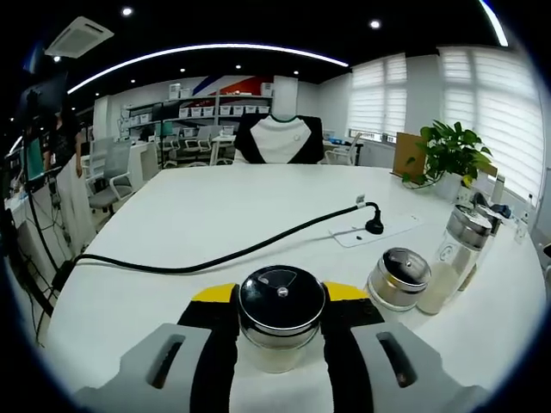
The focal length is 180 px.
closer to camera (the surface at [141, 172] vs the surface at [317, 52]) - the surface at [141, 172]
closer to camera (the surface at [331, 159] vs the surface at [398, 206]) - the surface at [398, 206]
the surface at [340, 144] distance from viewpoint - 3.1 meters
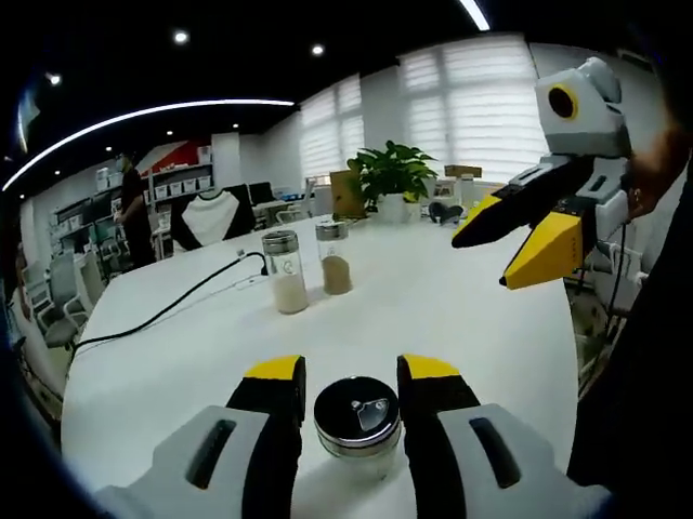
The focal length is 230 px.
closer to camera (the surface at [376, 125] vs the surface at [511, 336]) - the surface at [511, 336]
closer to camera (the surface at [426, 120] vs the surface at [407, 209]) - the surface at [407, 209]
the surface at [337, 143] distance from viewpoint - 3.4 meters
